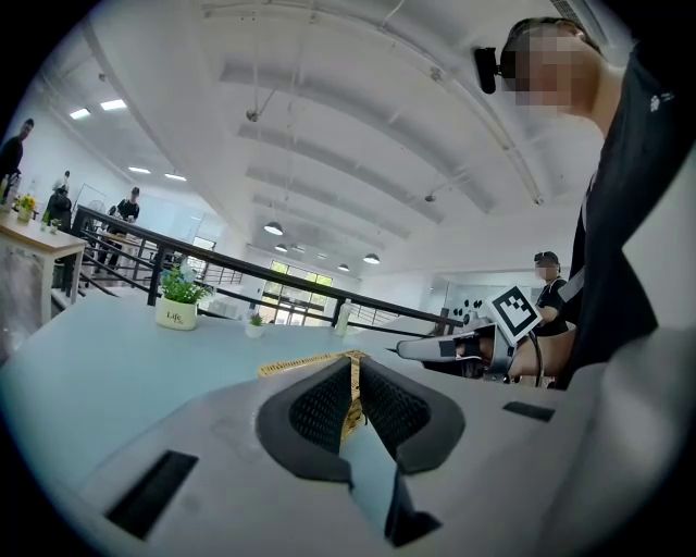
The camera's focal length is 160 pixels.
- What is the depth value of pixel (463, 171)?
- ~7.8 feet
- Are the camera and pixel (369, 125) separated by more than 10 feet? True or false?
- False
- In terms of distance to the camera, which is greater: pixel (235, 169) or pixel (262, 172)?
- Pixel (262, 172)
